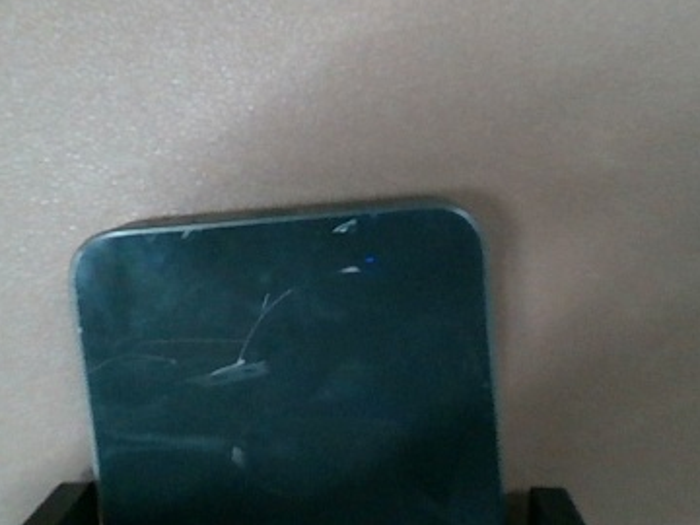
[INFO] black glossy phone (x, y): 294,424
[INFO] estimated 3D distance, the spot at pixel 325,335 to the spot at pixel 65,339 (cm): 5.3
